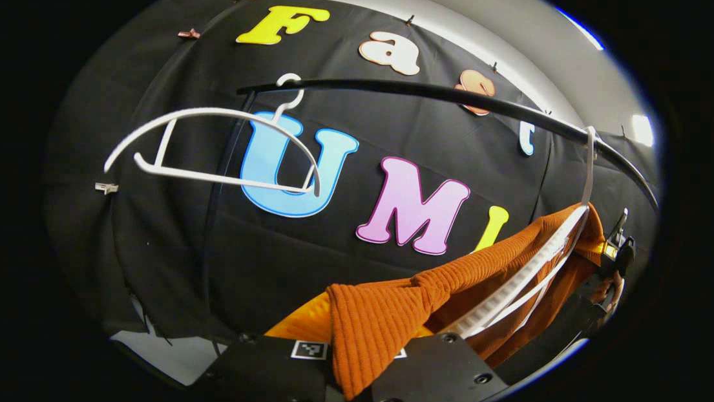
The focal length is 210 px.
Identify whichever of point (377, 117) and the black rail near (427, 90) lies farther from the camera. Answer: I'd go with point (377, 117).
